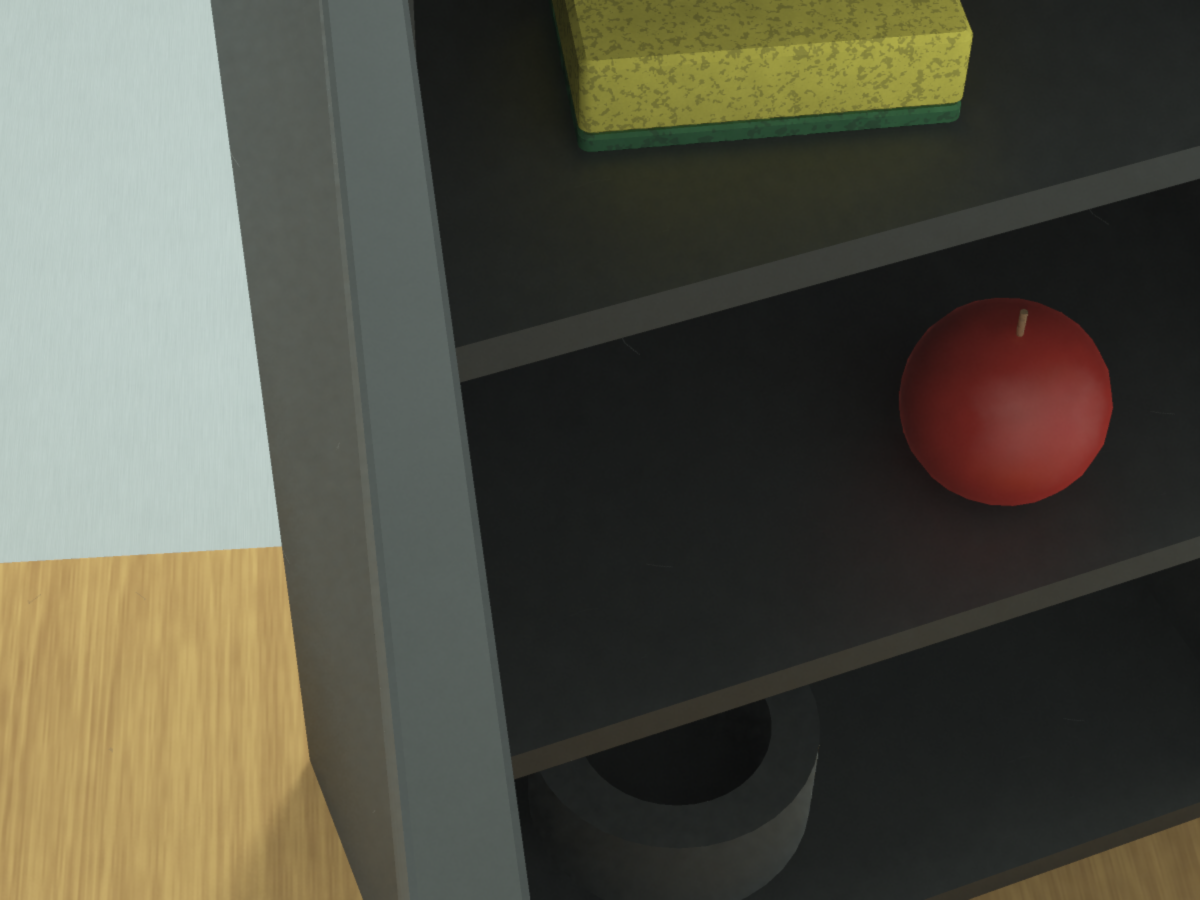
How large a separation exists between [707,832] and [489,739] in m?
0.610

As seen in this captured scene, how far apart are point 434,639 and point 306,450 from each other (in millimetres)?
456

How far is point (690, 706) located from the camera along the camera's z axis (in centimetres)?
76.3

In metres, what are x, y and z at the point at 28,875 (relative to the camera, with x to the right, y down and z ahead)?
(-0.226, 0.169, 0.944)

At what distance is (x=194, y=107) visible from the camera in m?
2.386

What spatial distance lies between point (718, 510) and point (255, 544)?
1.250 m

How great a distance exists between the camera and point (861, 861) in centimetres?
94.0

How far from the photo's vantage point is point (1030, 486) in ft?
2.569

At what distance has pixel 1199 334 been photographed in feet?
2.859

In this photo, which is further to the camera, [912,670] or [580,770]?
[912,670]

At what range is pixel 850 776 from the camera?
967mm

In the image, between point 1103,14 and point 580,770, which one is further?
point 580,770

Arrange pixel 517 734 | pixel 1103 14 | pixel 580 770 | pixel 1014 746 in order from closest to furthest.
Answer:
1. pixel 1103 14
2. pixel 517 734
3. pixel 580 770
4. pixel 1014 746

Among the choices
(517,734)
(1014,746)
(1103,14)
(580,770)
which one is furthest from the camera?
(1014,746)

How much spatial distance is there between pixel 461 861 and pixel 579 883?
65.8 centimetres

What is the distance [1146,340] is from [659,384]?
0.590 feet

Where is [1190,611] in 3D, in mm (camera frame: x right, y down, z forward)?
(248, 68, 1002)

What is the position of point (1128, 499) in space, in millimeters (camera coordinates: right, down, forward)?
(181, 17, 818)

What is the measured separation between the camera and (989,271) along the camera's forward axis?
2.925ft

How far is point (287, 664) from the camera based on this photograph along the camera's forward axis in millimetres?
1015

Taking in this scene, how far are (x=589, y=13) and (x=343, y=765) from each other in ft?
1.146

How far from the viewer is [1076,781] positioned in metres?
0.967
